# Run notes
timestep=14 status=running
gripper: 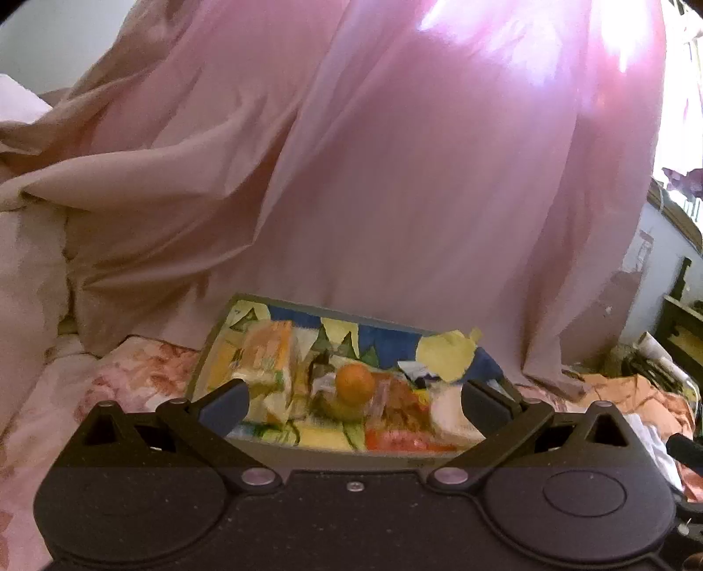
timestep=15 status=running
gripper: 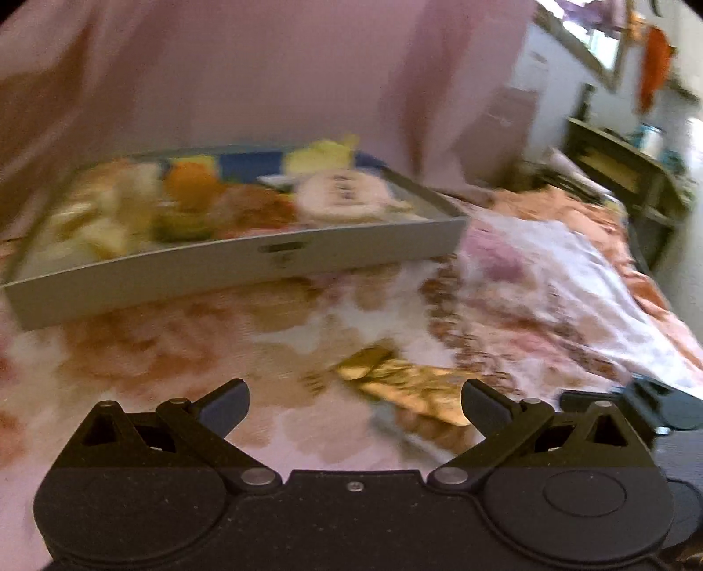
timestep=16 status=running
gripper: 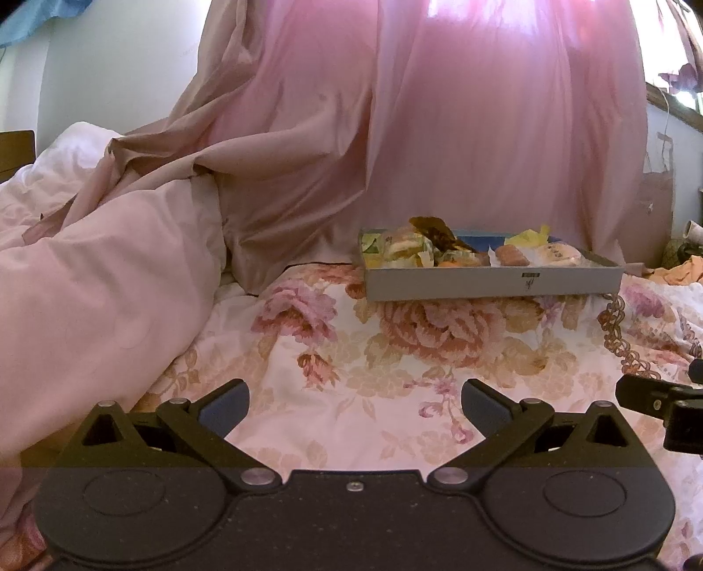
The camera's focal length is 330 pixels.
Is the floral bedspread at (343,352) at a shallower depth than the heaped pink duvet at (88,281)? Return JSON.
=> {"value": false}
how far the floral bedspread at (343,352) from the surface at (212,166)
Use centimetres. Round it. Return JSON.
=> {"value_cm": 29}
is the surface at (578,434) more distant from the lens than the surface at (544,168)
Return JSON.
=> {"value": false}
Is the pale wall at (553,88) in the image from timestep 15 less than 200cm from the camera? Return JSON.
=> {"value": true}
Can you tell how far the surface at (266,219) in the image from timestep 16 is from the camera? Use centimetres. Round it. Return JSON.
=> {"value_cm": 50}
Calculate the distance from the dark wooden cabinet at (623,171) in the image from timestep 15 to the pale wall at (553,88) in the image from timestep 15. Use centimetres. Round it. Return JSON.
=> {"value_cm": 34}
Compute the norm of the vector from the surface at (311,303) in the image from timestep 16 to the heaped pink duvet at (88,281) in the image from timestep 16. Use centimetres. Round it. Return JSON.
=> {"value_cm": 25}
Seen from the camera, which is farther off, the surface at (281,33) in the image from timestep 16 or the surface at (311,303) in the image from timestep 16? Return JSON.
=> {"value": "surface at (281,33) in the image from timestep 16"}
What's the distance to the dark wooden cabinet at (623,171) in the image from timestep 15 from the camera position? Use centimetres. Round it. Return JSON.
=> {"value_cm": 71}
